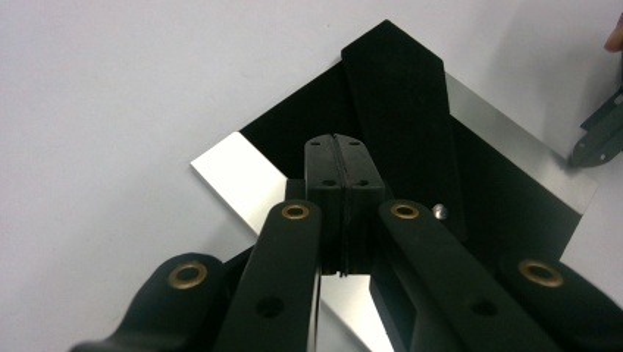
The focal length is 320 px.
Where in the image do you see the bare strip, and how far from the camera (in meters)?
(243, 176), 0.158 meters

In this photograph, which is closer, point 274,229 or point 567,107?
point 274,229

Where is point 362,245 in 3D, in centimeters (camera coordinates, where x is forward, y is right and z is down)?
(8.7, 1.4, 1.9)

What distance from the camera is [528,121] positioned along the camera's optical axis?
0.669 feet

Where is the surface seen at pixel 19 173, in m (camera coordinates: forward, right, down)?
(0.143, -0.132, -0.001)

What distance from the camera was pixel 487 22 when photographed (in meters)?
0.249

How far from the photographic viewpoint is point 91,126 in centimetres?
15.9

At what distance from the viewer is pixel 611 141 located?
16.8 cm

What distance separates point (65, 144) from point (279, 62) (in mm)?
122

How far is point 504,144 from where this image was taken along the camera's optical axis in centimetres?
19.1

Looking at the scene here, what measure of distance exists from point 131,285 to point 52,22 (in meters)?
0.167

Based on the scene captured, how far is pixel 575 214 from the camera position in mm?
174

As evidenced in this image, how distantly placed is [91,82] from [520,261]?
0.205 m

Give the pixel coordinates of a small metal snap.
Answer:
[440, 211]

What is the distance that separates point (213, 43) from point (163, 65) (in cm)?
3.4

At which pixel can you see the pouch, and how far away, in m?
[397,110], 0.185 m

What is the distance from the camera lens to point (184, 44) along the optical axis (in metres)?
0.193

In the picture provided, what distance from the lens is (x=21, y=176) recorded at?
0.467ft

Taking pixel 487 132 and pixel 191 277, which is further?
pixel 487 132

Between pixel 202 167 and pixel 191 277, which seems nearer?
pixel 191 277
